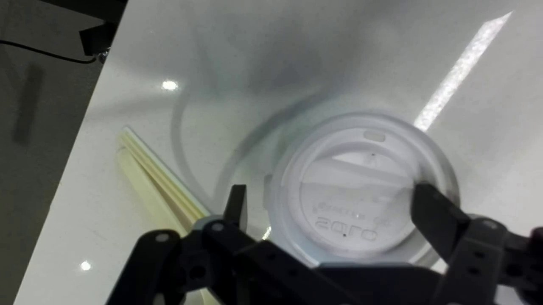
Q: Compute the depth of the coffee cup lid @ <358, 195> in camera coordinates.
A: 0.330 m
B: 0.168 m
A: B
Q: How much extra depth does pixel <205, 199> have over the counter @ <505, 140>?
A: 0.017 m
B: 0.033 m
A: B
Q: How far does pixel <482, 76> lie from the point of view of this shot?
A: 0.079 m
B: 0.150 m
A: B
